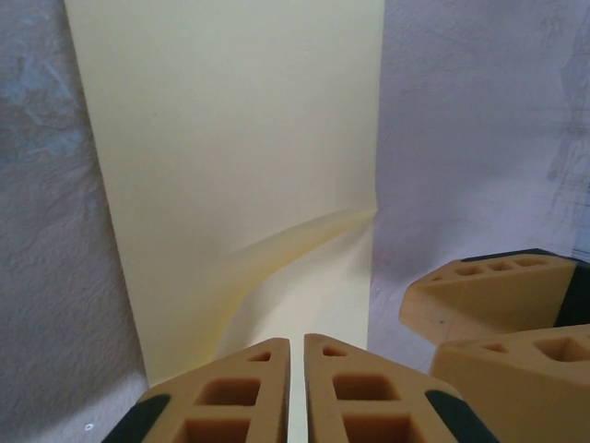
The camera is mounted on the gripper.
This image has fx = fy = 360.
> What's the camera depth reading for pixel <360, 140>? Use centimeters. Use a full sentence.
Judging by eye, pixel <360, 140> is 13.2 cm from the camera.
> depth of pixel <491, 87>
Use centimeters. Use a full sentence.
The z-distance from the camera to pixel <491, 87> is 19.8 cm.
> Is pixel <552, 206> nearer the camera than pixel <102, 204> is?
no
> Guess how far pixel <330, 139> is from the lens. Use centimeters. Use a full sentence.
Relative to the camera, pixel <330, 139> sits at a depth of 12.1 cm.
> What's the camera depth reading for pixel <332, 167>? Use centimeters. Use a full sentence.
Relative to the camera, pixel <332, 167> sits at a depth of 12.5 cm.
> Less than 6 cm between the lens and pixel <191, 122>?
no
